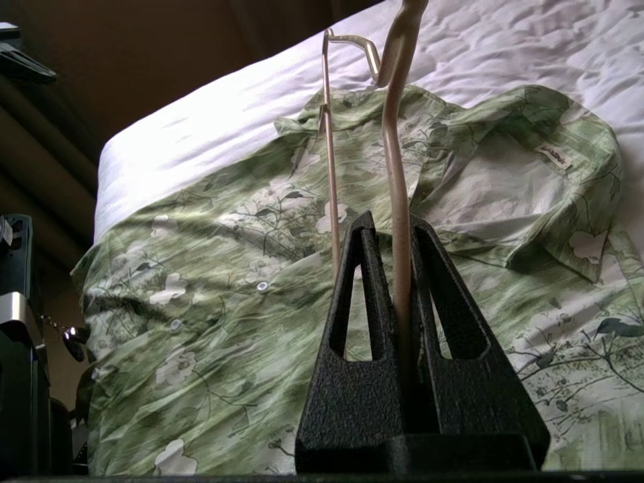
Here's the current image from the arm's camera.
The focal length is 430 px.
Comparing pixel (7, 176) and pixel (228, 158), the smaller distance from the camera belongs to pixel (228, 158).
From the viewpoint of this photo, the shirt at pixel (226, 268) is 528 mm away.
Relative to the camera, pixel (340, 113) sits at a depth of 671 mm.
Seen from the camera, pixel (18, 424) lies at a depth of 463 mm.
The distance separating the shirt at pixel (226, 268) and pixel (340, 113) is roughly 307 mm.
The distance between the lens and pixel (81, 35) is 1474 mm.
